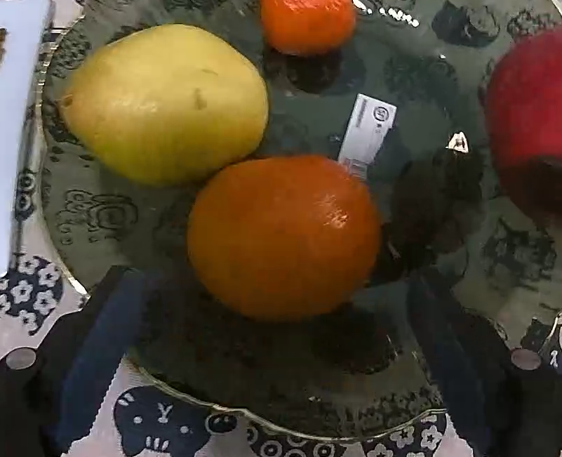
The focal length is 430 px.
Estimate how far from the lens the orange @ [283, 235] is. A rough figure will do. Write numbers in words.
one hundred thirty millimetres
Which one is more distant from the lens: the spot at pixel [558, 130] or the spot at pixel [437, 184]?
the spot at pixel [437, 184]
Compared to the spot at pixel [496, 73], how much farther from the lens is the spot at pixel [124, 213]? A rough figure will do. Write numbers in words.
fifty millimetres
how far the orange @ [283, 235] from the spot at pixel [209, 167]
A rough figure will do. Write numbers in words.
forty-five millimetres
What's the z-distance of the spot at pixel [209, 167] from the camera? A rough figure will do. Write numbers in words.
one hundred fifty-six millimetres
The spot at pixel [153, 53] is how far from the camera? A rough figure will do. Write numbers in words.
one hundred thirty-seven millimetres
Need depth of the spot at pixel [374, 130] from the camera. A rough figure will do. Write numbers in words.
two hundred millimetres
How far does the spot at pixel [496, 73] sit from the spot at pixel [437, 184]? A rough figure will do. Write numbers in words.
seventy-five millimetres
